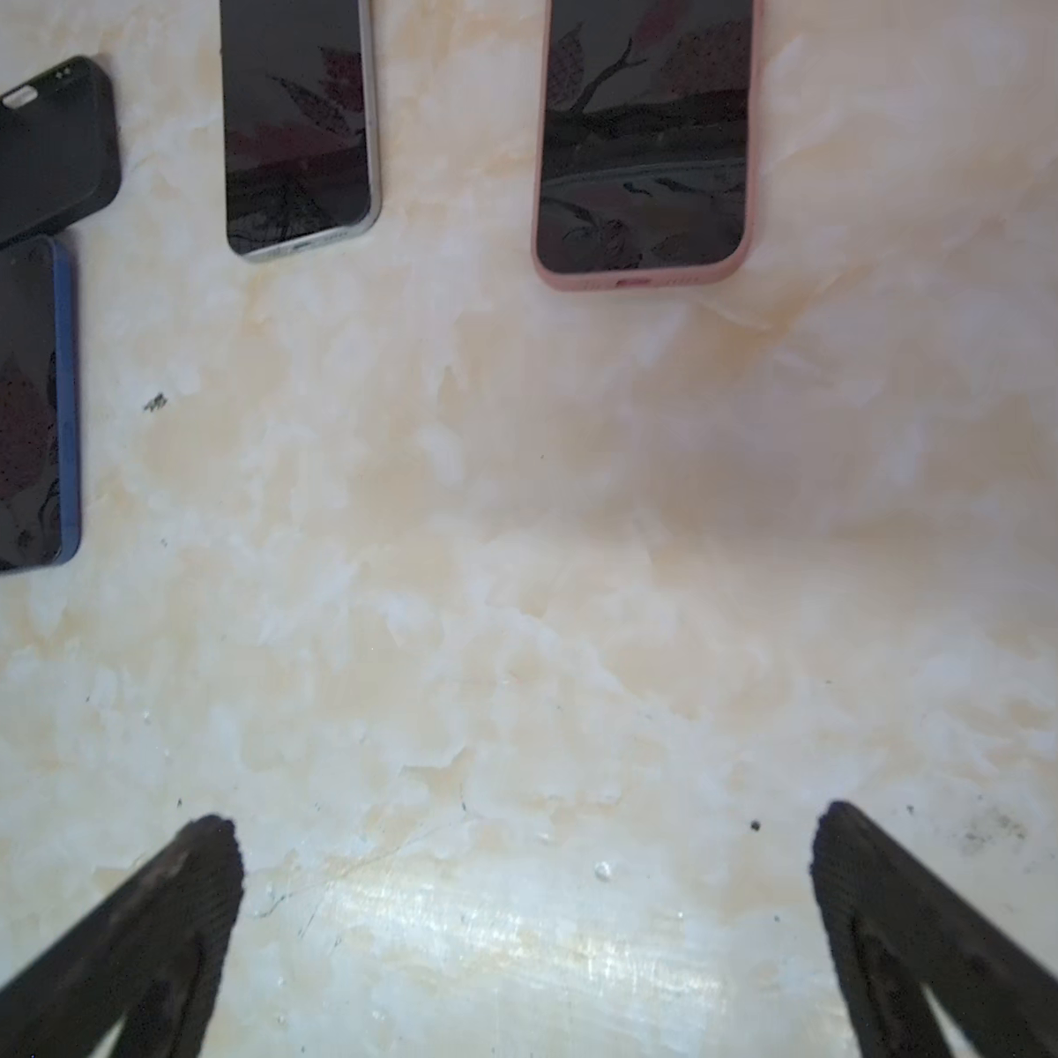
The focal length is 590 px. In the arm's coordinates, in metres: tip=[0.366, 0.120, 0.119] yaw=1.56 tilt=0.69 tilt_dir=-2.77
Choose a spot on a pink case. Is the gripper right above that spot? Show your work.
Pink case: at (656, 277)
Where the gripper would land: (611, 722)
Offset right in the picture ≈ 0.022 m
Offset up in the picture ≈ 0.137 m
Picture right, in the arm's axes = (cos(yaw), sin(yaw)) = (cos(1.56), sin(1.56)) = (0.011, 1.000)
Picture up, in the arm's axes = (-sin(yaw), cos(yaw)) = (-1.000, 0.011)
Move = offset right × picture right + offset up × picture up = 0.022 × (0.011, 1.000) + 0.137 × (-1.000, 0.011) = (-0.137, 0.024) m
Target = tip + move = (0.366, 0.120) + (-0.137, 0.024) = (0.229, 0.144) m
Distance to move = √((-0.137)² + 0.024²) = 0.139 m
Lined up (within 0.02 m)? 0.139 ≥ 0.02, so no
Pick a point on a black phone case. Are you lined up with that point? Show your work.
Black phone case: at (33, 152)
Where the gripper would land: (611, 722)
Offset right in the picture ≈ -0.280 m
Offset up in the picture ≈ 0.248 m
Picture right, in the arm's axes = (cos(yaw), sin(yaw)) = (cos(1.56), sin(1.56)) = (0.011, 1.000)
Picture up, in the arm's axes = (-sin(yaw), cos(yaw)) = (-1.000, 0.011)
Move = offset right × picture right + offset up × picture up = -0.280 × (0.011, 1.000) + 0.248 × (-1.000, 0.011) = (-0.251, -0.277) m
Target = tip + move = (0.366, 0.120) + (-0.251, -0.277) = (0.115, -0.157) m
Distance to move = √((-0.251)² + (-0.277)²) = 0.374 m
Lined up (within 0.02 m)? 0.374 ≥ 0.02, so no
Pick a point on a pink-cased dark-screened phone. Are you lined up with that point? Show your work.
Pink-cased dark-screened phone: at (650, 68)
Where the gripper would land: (611, 722)
Offset right in the picture ≈ 0.023 m
Offset up in the picture ≈ 0.207 m
Picture right, in the arm's axes = (cos(yaw), sin(yaw)) = (cos(1.56), sin(1.56)) = (0.011, 1.000)
Picture up, in the arm's axes = (-sin(yaw), cos(yaw)) = (-1.000, 0.011)
Move = offset right × picture right + offset up × picture up = 0.023 × (0.011, 1.000) + 0.207 × (-1.000, 0.011) = (-0.207, 0.025) m
Target = tip + move = (0.366, 0.120) + (-0.207, 0.025) = (0.159, 0.145) m
Distance to move = √((-0.207)² + 0.025²) = 0.209 m
Lined up (within 0.02 m)? 0.209 ≥ 0.02, so no
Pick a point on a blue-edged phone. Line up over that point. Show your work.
Blue-edged phone: at (15, 328)
Where the gripper would land: (611, 722)
Offset right in the picture ≈ -0.276 m
Offset up in the picture ≈ 0.159 m
Picture right, in the arm's axes = (cos(yaw), sin(yaw)) = (cos(1.56), sin(1.56)) = (0.011, 1.000)
Picture up, in the arm's axes = (-sin(yaw), cos(yaw)) = (-1.000, 0.011)
Move = offset right × picture right + offset up × picture up = -0.276 × (0.011, 1.000) + 0.159 × (-1.000, 0.011) = (-0.162, -0.274) m
Target = tip + move = (0.366, 0.120) + (-0.162, -0.274) = (0.204, -0.154) m
Distance to move = √((-0.162)² + (-0.274)²) = 0.318 m
Lined up before moving (within 0.02 m)? 0.318 ≥ 0.02, so no
